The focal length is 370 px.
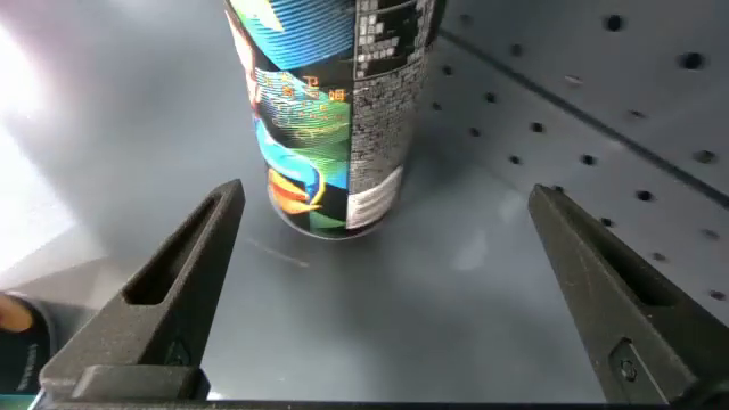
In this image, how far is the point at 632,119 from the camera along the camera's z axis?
0.14 metres

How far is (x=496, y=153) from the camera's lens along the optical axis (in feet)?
0.64

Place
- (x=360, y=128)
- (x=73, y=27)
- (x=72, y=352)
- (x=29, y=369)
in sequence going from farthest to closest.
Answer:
(x=73, y=27) → (x=29, y=369) → (x=360, y=128) → (x=72, y=352)

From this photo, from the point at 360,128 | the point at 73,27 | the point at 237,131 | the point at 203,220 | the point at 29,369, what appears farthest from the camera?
the point at 73,27

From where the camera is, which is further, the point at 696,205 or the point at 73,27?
the point at 73,27

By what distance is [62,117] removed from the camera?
23.4 cm

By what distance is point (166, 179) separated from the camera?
216 millimetres

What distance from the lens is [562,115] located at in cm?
15.7

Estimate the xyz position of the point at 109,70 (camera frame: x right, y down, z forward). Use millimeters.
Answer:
(-175, -91, 256)

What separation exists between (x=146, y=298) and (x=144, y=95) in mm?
215

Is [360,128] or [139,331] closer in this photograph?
[139,331]

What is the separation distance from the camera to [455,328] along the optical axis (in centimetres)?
18.5

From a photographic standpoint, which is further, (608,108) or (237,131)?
(237,131)

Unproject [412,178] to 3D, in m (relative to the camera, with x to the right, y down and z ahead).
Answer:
(0.030, -0.014, 0.224)

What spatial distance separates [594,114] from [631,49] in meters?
0.03

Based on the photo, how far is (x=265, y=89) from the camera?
11.5 cm

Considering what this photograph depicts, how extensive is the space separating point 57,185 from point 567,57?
0.866ft

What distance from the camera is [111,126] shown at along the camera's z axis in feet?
0.76

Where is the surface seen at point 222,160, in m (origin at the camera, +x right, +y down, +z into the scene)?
(-0.084, -0.025, 0.224)

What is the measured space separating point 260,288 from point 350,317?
0.05 metres

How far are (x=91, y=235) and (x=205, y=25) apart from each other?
0.583ft

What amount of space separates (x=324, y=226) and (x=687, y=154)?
0.472 ft

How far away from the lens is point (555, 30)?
0.453 ft
